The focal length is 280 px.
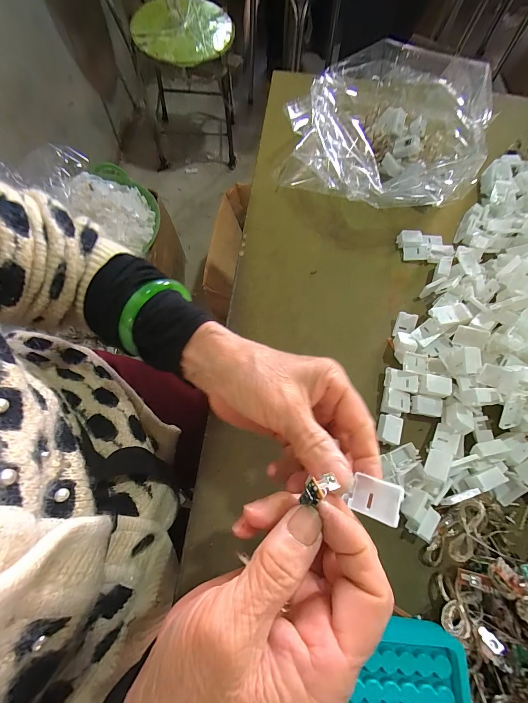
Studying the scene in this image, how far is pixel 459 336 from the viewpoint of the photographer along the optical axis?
283 millimetres

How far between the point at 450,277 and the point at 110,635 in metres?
0.467

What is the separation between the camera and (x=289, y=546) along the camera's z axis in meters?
0.126

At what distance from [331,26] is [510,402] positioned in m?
1.908

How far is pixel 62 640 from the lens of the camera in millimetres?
169

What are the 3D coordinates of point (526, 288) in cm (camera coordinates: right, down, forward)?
(24.6, -5.9, 26.7)

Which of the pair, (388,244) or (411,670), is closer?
(411,670)

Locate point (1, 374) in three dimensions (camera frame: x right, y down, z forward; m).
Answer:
(-0.145, 0.013, 0.158)

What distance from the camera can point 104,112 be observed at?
3.999ft

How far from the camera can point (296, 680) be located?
104 mm

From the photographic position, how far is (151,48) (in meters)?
0.938

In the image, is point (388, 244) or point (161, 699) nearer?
point (161, 699)

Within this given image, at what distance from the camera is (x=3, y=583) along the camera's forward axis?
0.109 m

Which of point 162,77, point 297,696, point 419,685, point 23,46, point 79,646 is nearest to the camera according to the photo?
point 297,696

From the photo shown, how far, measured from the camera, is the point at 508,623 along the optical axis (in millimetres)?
209

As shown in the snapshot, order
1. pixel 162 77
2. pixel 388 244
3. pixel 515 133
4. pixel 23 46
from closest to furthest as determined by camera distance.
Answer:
pixel 388 244
pixel 515 133
pixel 23 46
pixel 162 77

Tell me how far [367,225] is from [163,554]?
434mm

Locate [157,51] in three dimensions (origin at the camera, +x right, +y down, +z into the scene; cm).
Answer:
(-35.5, -99.9, 94.5)

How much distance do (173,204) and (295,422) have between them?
57.47 inches

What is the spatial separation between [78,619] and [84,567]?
0.104 ft

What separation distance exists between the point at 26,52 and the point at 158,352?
1328 mm

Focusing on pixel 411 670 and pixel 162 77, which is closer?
pixel 411 670

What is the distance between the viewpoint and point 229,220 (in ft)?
2.945
